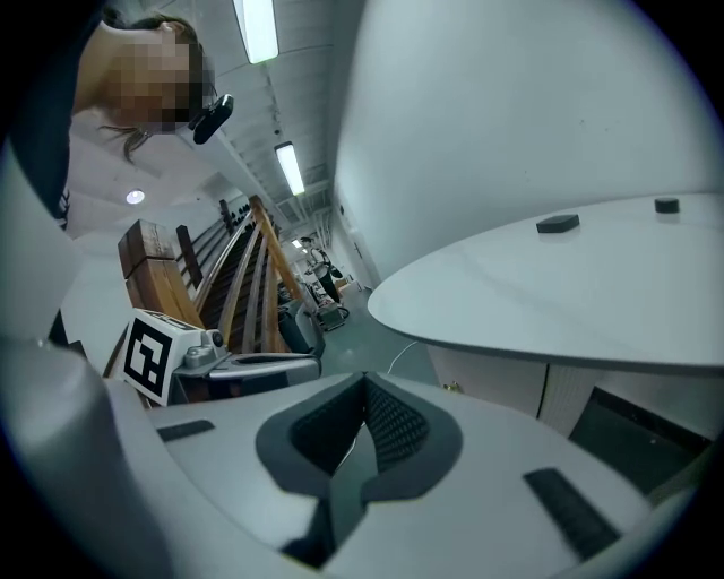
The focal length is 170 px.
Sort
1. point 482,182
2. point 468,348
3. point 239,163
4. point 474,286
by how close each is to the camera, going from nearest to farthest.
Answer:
point 468,348, point 474,286, point 482,182, point 239,163

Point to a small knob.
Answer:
(453,387)

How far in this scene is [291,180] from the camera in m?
2.06

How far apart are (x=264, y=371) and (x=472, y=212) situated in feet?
3.00

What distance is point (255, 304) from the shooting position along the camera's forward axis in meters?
1.06

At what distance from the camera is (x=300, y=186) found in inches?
91.54

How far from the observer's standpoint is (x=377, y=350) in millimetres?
1699

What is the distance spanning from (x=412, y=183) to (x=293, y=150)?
149.3cm

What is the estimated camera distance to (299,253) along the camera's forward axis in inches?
185.35

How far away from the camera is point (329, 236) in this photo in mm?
4619

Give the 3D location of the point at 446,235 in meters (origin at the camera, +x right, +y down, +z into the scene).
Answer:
(0.490, -0.317, 0.937)

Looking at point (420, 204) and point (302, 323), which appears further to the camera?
point (302, 323)

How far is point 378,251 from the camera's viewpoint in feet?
7.48

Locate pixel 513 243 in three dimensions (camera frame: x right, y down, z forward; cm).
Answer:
(30.1, -9.1, 27.3)

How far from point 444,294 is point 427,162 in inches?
35.50

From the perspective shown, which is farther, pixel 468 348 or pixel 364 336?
pixel 364 336

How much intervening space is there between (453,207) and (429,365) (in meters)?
1.08

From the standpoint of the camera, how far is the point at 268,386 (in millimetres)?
132
